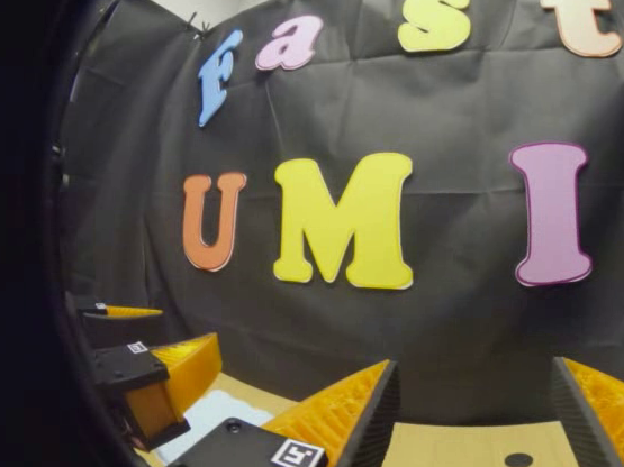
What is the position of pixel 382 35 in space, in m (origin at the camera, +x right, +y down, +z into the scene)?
(0.129, -0.566, 0.777)

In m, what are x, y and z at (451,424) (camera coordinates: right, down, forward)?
(0.248, 0.487, 0.646)

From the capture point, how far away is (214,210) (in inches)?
39.52

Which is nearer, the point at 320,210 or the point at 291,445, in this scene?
the point at 291,445

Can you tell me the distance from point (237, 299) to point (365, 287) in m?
0.390

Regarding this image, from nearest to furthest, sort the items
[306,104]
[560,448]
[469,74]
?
[560,448] → [469,74] → [306,104]

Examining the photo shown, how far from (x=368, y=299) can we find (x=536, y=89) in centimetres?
62.1

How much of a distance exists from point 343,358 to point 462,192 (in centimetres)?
48.1

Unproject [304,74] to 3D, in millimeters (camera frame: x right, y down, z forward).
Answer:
(-58, -473, 897)

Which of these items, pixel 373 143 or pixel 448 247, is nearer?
pixel 448 247

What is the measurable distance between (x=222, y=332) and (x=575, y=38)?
1263mm

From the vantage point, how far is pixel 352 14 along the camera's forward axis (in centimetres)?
83.8

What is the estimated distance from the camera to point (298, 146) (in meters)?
0.854

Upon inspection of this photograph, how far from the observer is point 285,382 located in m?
0.856

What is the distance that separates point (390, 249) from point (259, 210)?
0.381 meters

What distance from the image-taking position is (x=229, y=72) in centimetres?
110.2

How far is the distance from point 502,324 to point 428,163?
0.391m

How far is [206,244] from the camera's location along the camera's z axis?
1.014 meters

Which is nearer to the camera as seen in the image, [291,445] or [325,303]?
[291,445]

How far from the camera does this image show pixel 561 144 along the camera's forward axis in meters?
0.532

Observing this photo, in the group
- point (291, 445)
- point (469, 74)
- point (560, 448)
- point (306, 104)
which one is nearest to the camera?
point (291, 445)

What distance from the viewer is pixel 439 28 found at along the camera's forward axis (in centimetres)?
70.8

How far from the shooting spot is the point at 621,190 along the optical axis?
19.25 inches
